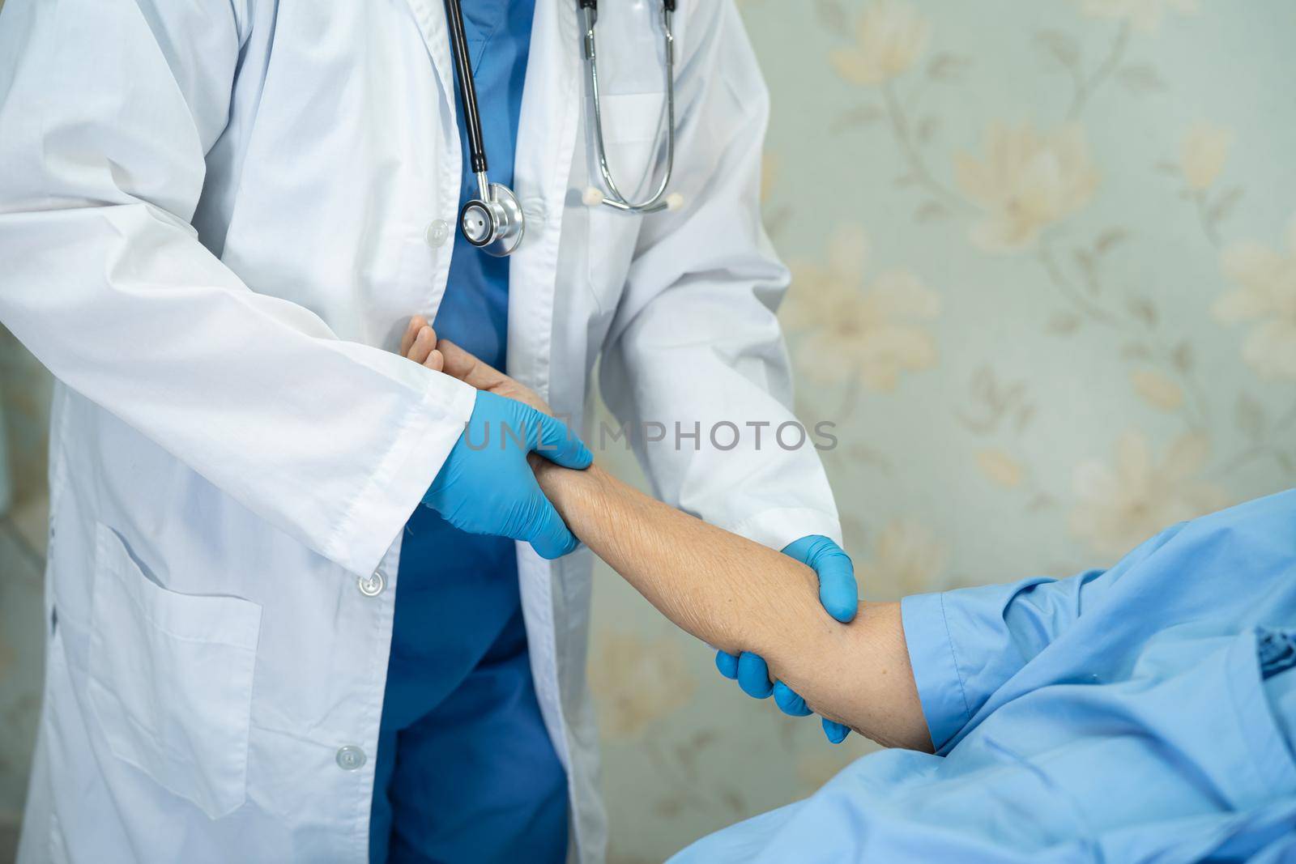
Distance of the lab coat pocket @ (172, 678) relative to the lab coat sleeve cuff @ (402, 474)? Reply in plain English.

I'd say 23.9 centimeters.

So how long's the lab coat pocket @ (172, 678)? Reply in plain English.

Around 21.6 centimeters long.

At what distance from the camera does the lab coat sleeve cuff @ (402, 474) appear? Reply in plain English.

Looks like 84.3 centimeters.

